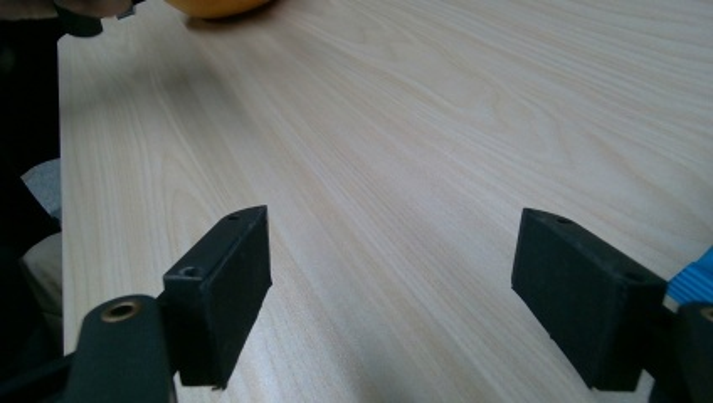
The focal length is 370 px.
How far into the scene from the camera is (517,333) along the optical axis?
127 millimetres

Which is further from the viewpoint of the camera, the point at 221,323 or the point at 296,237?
the point at 296,237

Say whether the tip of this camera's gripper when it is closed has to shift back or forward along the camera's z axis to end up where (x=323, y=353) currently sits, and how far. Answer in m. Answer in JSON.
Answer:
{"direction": "forward", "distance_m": 0.023}

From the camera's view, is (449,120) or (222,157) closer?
(449,120)

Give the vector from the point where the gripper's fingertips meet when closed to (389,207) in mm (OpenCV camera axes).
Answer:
(7, -4, 61)

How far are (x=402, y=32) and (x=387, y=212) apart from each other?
0.173m

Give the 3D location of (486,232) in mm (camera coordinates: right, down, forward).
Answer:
(55, 13, 154)

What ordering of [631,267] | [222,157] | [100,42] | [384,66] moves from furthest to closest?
[100,42] > [384,66] > [222,157] > [631,267]

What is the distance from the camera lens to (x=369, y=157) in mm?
198

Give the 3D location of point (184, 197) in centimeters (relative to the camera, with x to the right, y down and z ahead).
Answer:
(-9.8, -0.2, 20.8)

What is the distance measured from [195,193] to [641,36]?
0.918 feet

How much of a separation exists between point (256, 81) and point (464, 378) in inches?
9.62

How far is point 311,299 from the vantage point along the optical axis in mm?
151

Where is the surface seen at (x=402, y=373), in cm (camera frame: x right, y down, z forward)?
(1.6, 6.0, 12.6)

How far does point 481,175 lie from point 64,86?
15.41 inches

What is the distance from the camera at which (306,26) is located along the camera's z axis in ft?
1.054

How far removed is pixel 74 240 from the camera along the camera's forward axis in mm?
203

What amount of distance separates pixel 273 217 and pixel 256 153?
0.054 metres

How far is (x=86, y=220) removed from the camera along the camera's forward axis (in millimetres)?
212

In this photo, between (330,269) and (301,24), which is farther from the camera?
(301,24)

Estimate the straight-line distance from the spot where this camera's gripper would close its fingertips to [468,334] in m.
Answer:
0.054

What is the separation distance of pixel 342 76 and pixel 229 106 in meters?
0.084

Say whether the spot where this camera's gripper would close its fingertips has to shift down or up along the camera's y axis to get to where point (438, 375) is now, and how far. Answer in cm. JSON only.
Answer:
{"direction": "down", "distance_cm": 5.2}

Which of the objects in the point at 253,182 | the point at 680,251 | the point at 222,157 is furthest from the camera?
the point at 222,157

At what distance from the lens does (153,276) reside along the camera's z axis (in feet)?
0.575

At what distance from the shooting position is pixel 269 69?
0.934 ft

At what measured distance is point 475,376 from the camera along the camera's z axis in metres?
0.121
